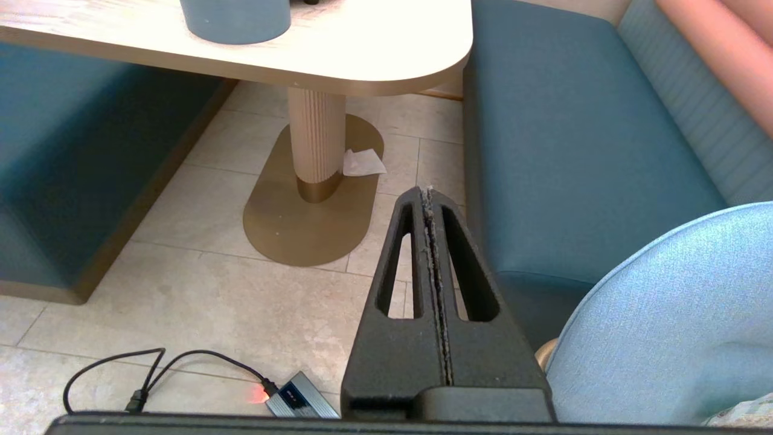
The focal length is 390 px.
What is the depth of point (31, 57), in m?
0.89
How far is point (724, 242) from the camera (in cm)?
28.1
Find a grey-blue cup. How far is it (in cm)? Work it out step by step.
Position in the image: (226, 22)
Edge pixels: (186, 22), (290, 22)
Size in the image = 290 − 186 = 104 px
True size ≈ 11.3 cm
Distance = focal length × true size / size in the image = 390 × 11.3 / 104 = 42.4 cm
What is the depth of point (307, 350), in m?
0.93
